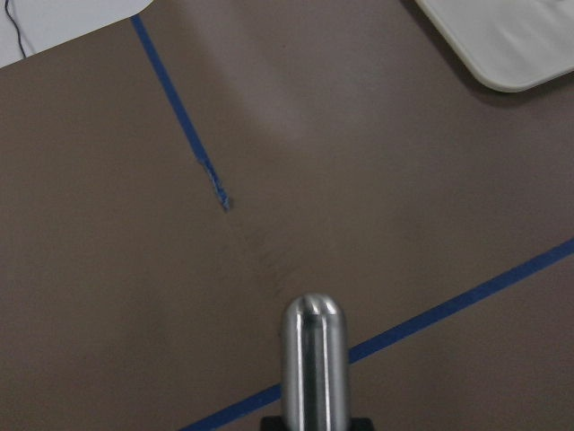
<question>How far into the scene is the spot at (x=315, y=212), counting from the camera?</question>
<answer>About 34.4cm</answer>
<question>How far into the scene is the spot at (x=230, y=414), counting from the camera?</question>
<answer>About 29.3cm</answer>
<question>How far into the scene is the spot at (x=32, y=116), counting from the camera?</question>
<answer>About 39.8cm</answer>
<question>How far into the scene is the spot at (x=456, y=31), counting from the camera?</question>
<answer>About 39.7cm</answer>
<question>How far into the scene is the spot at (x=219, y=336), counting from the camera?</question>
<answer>About 31.3cm</answer>
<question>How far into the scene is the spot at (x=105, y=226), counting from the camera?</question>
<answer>About 35.2cm</answer>
